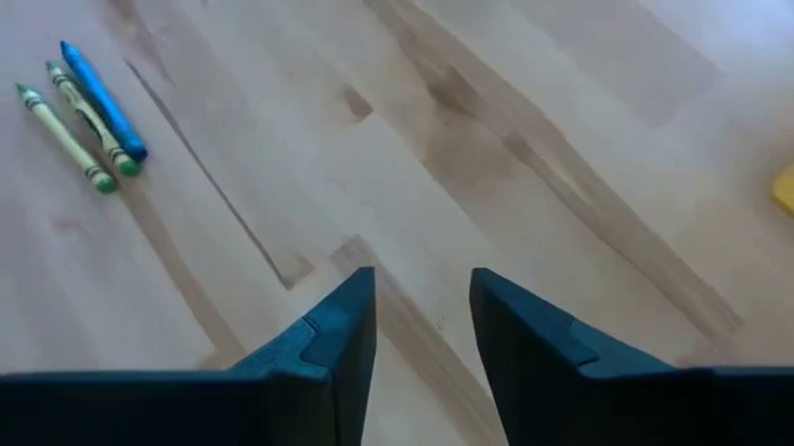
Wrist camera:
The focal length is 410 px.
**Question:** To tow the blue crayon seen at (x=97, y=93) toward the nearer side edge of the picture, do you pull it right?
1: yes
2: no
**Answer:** 2

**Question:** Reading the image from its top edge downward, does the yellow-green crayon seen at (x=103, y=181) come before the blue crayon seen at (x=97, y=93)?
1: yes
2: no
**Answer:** 2

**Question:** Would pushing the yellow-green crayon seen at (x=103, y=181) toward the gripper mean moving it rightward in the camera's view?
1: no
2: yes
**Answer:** 2

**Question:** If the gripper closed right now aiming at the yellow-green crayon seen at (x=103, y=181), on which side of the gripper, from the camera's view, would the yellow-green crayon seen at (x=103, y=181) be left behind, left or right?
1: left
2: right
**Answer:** 1

